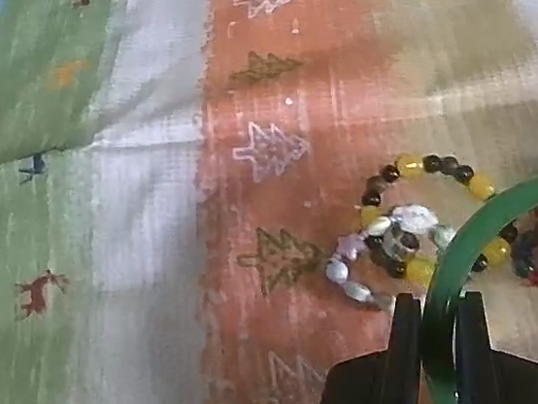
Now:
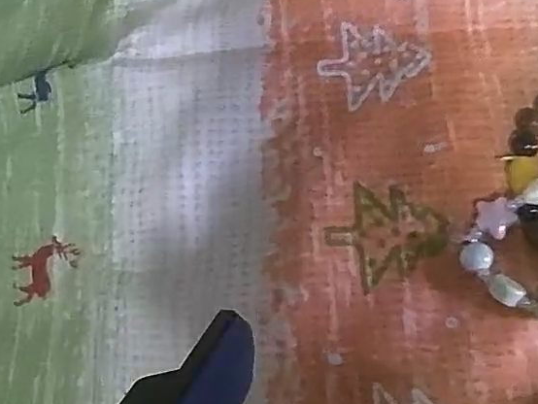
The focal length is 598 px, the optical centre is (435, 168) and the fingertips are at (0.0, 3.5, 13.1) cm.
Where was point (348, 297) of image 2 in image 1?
[253, 299]
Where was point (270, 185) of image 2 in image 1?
[202, 231]
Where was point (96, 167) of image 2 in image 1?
[79, 222]
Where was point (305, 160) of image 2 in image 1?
[225, 214]
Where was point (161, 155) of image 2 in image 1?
[127, 213]
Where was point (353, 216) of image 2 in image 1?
[256, 248]
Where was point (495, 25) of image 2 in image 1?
[354, 122]
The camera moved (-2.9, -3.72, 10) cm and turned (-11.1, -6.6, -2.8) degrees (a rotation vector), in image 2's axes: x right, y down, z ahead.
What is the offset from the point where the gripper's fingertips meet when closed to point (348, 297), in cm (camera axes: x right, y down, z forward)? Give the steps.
Match in image 1: (253, 299)
Lens distortion: large, but it has little effect on this depth
Corrected for the turn = (253, 299) rotated by (11.1, 6.6, 2.8) degrees = (326, 172)
Parallax in y = 172 − 297 = -125 px
Pixels from centre = 172 − 168 = 4 px
Depth = (focal length × move down − pixels from centre × move ahead) / parallax = (598 × (-3.72) − 4 × 10) / (-125) = (-2224.56 − 40) / (-125) = -2264.56 / (-125) = 18.1 cm
Right of the camera = (x − centre x) × depth / focal length = (348 − 435) × 18.1 / 598 = -2.6 cm
Down from the camera = (y − centre y) × depth / focal length = (297 − 168) × 18.1 / 598 = 3.9 cm
From the fingertips = (right, down, depth) − fingertips = (-2.6, 3.9, 18.1) − (0.0, 3.5, 13.1) = (-2.6, 0.4, 5.0) cm
Between the fingers? no
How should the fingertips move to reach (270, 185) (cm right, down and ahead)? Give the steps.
Match in image 1: (202, 231)
Lens distortion: large, but it has little effect on this depth
Corrected for the turn = (202, 231) rotated by (11.1, 6.6, 2.8) degrees = (278, 105)
Parallax in y = 105 − 185 = -80 px
Pixels from centre = 105 − 168 = -63 px
Depth = (focal length × move down − pixels from centre × move ahead) / parallax = (598 × (-3.72) − (-63) × 10) / (-80) = (-2224.56 − (-630)) / (-80) = -1594.56 / (-80) = 19.9 cm
Right of the camera ≈ -5.7 cm
Down from the camera ≈ 0.6 cm
From the fingertips = (right, down, depth) − fingertips = (-5.7, 0.6, 19.9) − (0.0, 3.5, 13.1) = (-5.7, -2.9, 6.8) cm
Between the fingers? no
